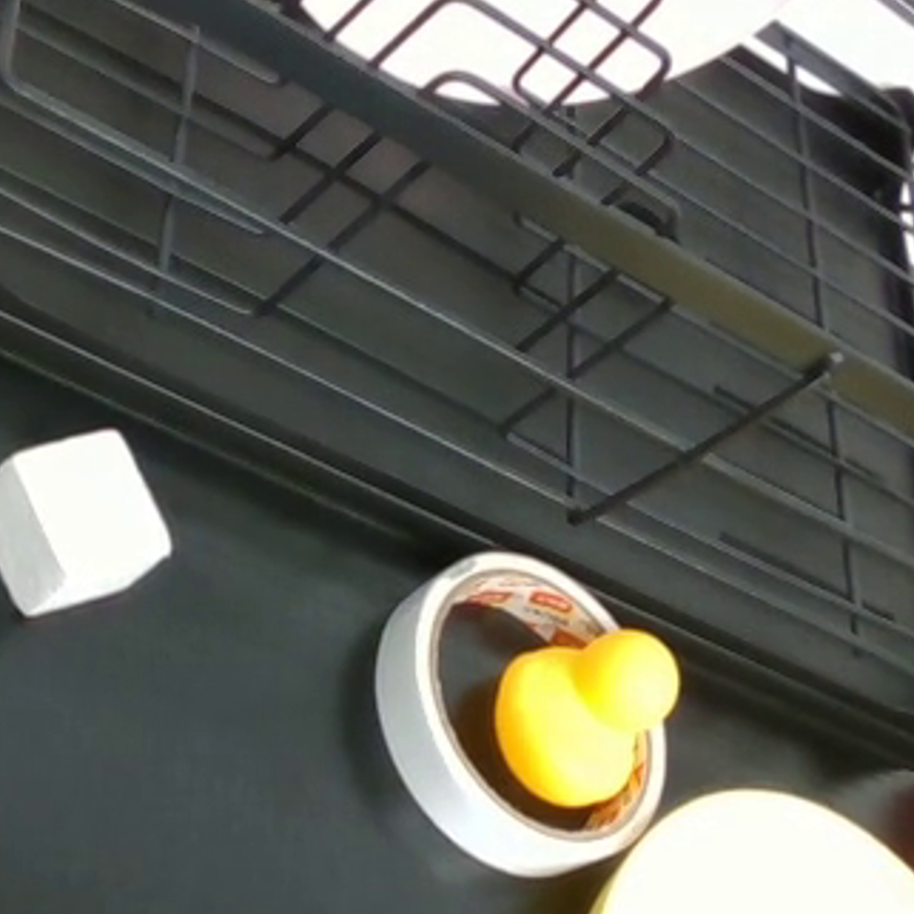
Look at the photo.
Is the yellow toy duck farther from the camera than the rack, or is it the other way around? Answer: The rack
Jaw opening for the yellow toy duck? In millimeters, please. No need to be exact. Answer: About 50 mm
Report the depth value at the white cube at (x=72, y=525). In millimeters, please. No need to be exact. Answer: About 422 mm
